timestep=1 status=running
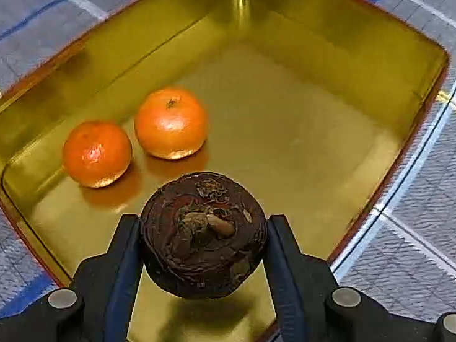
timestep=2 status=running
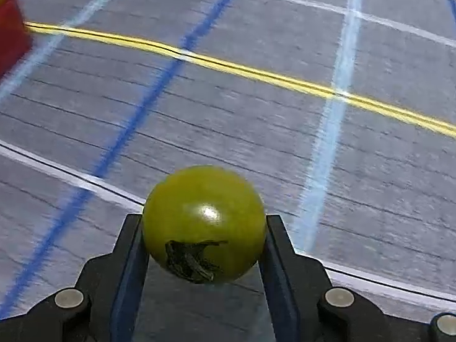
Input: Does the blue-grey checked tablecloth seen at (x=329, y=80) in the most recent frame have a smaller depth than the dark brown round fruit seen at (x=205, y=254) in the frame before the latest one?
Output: no
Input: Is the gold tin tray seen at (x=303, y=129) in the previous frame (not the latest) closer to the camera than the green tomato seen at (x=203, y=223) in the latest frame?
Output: no
